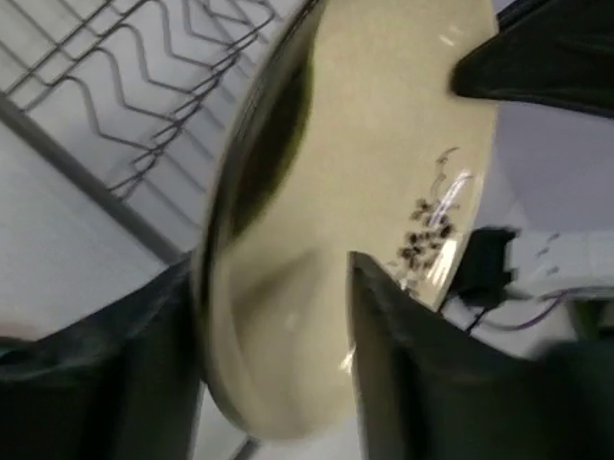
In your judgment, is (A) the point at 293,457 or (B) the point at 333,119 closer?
(B) the point at 333,119

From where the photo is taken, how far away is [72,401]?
62mm

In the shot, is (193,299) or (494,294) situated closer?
(193,299)

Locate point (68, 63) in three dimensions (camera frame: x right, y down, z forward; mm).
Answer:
(-180, -126, 403)

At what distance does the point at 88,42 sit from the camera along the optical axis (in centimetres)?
41.5

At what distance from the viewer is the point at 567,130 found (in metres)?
0.777

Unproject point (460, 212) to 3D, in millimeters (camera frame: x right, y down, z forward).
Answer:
(58, -7, 206)

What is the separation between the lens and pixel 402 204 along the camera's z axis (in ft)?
0.631

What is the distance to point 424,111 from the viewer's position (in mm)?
182

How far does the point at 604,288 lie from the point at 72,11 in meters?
0.519

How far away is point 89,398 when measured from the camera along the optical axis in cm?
6.7

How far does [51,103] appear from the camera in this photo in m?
0.393

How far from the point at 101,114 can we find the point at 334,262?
31.4 cm

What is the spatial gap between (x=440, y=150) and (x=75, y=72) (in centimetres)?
32.2

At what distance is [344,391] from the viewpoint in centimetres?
17.6

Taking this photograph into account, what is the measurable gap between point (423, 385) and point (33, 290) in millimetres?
377

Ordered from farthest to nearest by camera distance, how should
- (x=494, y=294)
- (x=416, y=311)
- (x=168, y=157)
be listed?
(x=494, y=294) > (x=168, y=157) > (x=416, y=311)

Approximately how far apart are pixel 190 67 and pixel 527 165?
22.71 inches

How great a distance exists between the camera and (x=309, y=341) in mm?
166

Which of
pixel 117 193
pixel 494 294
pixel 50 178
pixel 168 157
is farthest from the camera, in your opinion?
pixel 494 294

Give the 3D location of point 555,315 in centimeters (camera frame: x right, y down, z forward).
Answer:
(42.7, 14.6, 95.0)

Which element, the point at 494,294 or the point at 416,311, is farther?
the point at 494,294

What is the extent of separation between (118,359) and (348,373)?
112mm
